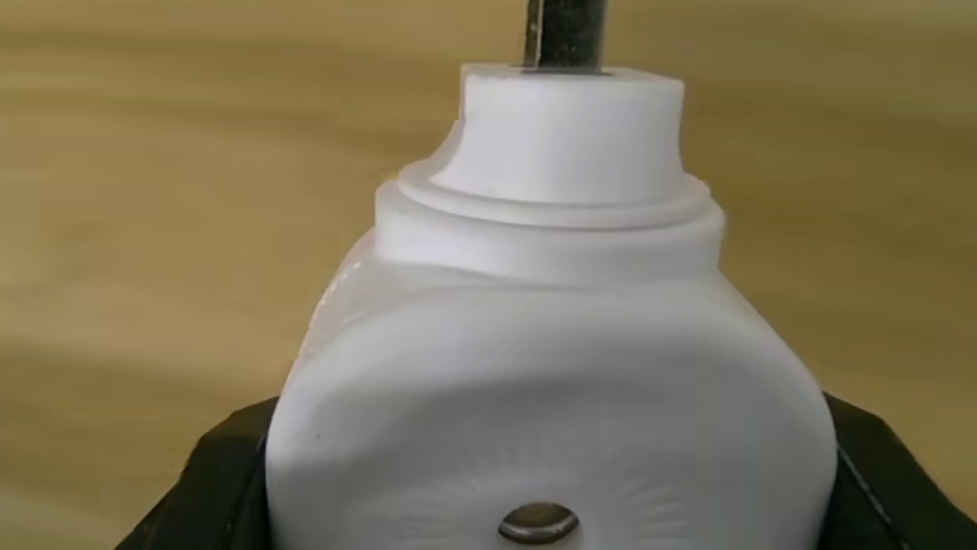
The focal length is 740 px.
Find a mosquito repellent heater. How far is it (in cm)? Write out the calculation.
Pixel: (551, 526)
Edges: (343, 261), (830, 423)
Span in pixels = √((830 - 343)² + (423 - 261)²) = 513 px
True span ≈ 5.4 cm
Depth = focal length · true span / span in pixels = 740 · 5.4 / 513 = 7.8 cm
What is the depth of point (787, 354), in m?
0.069
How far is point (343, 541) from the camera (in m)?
0.072
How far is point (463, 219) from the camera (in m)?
0.069
